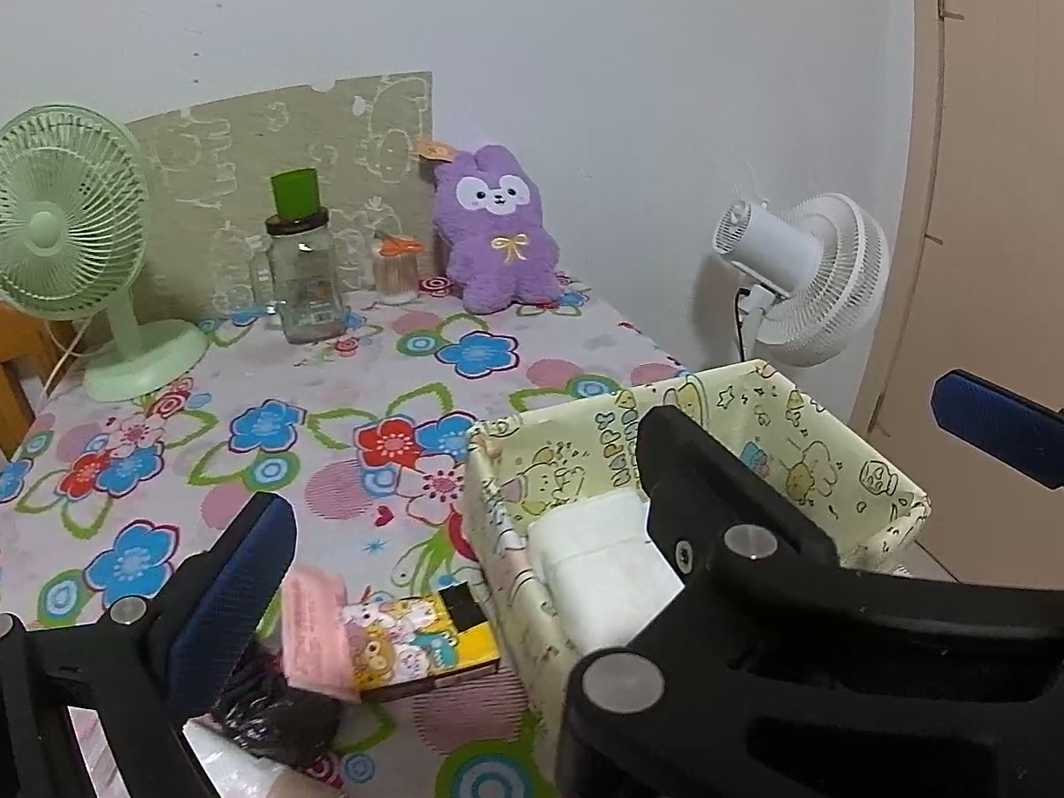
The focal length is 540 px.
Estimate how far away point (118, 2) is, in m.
0.427
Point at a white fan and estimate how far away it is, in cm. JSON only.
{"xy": [816, 261], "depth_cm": 71.1}
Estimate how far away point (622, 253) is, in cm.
83.3
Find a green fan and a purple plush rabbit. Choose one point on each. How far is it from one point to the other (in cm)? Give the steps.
Green fan: at (51, 258), depth ≈ 35.2 cm
Purple plush rabbit: at (487, 210), depth ≈ 61.8 cm
Difference across the image ≈ 40.0 cm
Depth difference = 61.8 - 35.2 = 26.6 cm
Total distance = sqrt(difference across the image^2 + depth difference^2) = sqrt(40.0^2 + 26.6^2) = 48.0 cm
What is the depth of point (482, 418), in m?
0.444
